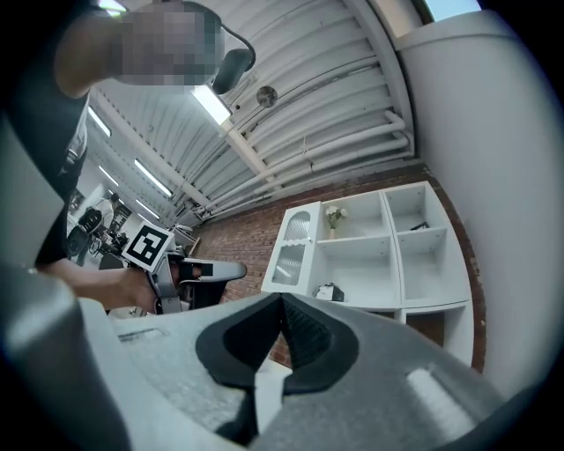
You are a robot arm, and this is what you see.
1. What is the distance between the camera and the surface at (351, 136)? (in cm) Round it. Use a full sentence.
From where the picture was taken, the surface at (351, 136) is about 102 cm away.
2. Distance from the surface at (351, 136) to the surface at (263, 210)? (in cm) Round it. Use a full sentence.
The estimated distance from the surface at (351, 136) to the surface at (263, 210) is 153 cm.
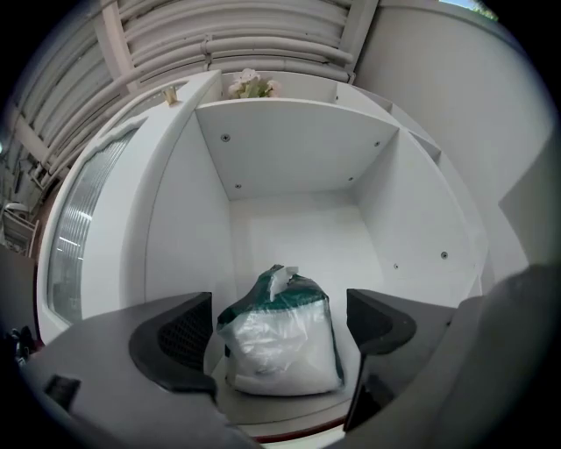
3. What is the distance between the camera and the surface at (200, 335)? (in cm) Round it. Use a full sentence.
From where the picture was taken, the surface at (200, 335) is about 7 cm away.
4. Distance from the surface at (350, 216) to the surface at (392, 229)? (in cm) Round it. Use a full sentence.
The estimated distance from the surface at (350, 216) to the surface at (392, 229) is 12 cm.
